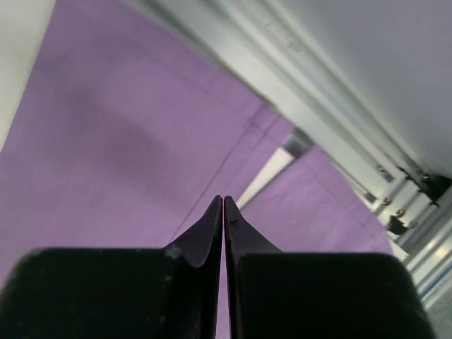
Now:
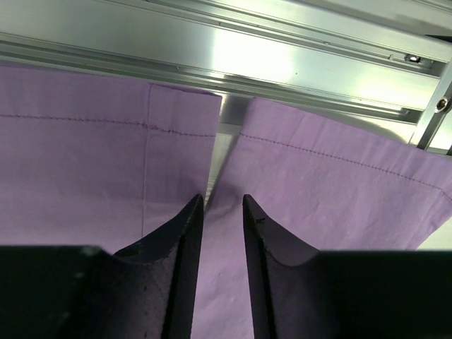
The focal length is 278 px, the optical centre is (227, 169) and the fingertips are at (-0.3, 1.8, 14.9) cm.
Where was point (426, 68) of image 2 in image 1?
[384, 176]
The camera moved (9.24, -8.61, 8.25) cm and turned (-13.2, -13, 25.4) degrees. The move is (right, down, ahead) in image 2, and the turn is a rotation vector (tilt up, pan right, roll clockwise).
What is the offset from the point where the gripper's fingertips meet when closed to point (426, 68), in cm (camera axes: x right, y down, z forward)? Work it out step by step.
Match in image 1: (384, 176)
Lens distortion: small
With the camera's turn undone = (384, 176) rotated by (13.2, 13, -25.4) degrees = (460, 7)
Disparity in y = 7 - 68 = -61 px
Pixels from centre = 7 - 169 = -162 px
Depth = (focal length × move down - pixels from centre × move ahead) / disparity = (278 × (-8.61) - (-162) × 8.25) / (-61) = (-2393.58 - (-1336.5)) / (-61) = -1057.08 / (-61) = 17.3 cm
Right of the camera ≈ 12.6 cm
Down from the camera ≈ -6.4 cm
Offset = (right, down, depth) - fingertips = (12.6, -6.4, 17.3) - (-0.3, 1.8, 14.9) = (12.9, -8.2, 2.4) cm
Is that point where the fingertips would close? no
